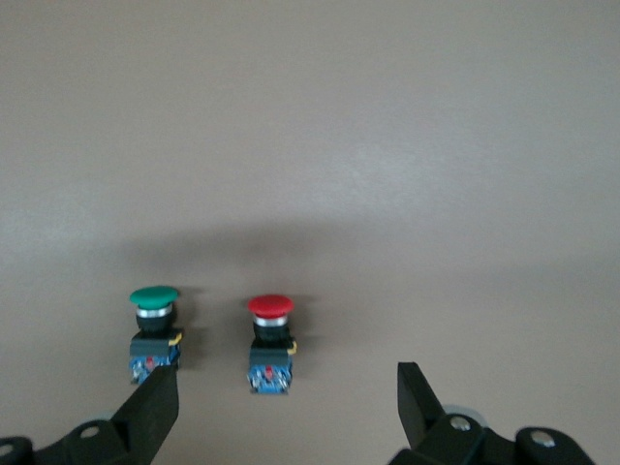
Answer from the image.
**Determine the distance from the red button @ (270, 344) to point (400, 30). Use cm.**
29 cm

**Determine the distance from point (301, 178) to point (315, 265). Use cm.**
8 cm

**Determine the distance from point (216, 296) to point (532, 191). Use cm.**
30 cm

